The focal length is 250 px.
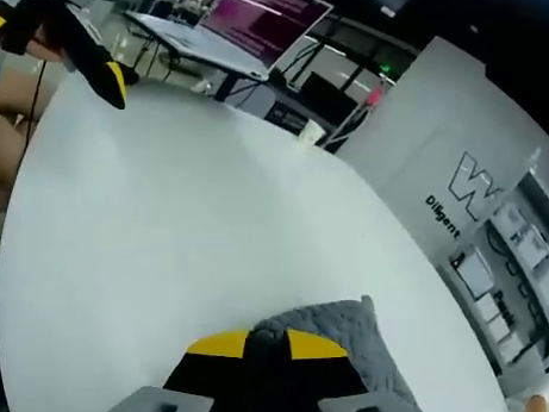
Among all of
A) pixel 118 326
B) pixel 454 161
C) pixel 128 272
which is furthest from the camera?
pixel 454 161

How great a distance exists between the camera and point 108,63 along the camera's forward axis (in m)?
0.16

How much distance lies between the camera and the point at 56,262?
12.5 cm

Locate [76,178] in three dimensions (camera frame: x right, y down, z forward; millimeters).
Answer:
(-188, -29, 186)

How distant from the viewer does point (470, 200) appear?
79.48 inches

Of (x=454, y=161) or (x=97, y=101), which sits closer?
(x=97, y=101)

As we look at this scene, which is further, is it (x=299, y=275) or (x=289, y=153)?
(x=289, y=153)

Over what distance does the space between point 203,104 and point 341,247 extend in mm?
447

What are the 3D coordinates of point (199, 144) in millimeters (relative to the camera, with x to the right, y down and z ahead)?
(-121, -101, 388)

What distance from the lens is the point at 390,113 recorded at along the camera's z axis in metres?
2.48

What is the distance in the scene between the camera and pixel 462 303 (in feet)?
5.98

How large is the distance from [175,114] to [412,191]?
2605 mm

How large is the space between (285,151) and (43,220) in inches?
22.51

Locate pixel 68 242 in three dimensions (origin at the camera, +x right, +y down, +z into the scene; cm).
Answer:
(-15.5, 2.6, 14.2)

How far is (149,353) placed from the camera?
13.0 centimetres

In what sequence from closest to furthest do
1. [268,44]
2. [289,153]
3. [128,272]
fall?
[128,272] → [268,44] → [289,153]

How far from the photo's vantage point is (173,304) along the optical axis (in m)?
0.17

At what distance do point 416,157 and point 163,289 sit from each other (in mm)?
2787

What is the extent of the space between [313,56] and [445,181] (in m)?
3.19

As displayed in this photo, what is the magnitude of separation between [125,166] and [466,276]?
96.75 inches

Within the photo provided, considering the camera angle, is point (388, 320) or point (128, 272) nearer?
point (128, 272)

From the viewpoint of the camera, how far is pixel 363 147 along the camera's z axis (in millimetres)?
2671

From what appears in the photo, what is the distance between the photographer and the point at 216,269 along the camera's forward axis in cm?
22.5
